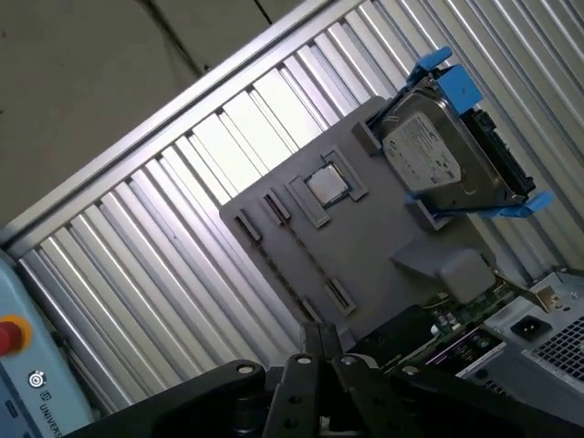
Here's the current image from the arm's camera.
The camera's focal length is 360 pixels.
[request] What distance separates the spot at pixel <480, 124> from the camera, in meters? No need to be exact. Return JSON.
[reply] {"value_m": 0.22}
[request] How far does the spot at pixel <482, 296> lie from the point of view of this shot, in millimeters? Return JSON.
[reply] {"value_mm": 305}
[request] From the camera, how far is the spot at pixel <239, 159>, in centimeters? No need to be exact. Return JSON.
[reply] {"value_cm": 37}
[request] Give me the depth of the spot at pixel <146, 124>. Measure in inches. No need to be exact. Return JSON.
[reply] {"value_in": 15}
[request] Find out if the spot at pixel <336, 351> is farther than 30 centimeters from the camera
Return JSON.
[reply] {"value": false}
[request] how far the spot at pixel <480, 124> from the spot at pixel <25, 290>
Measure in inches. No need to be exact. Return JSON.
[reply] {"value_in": 16}
